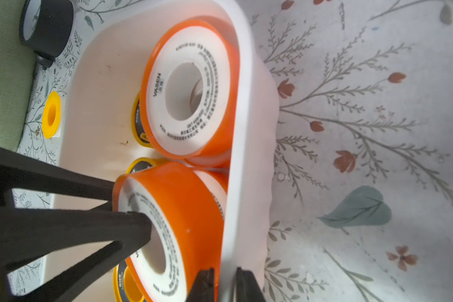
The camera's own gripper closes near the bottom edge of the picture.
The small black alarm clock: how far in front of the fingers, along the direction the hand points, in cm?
30.6 cm

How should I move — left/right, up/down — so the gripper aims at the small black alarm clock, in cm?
25.2 cm to the left, then 9.5 cm up

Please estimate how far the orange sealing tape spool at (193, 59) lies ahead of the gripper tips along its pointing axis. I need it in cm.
7.4 cm

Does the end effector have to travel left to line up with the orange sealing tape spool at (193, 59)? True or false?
true

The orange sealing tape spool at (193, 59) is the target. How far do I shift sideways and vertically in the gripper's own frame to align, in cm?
1.8 cm to the left, then 7.3 cm up

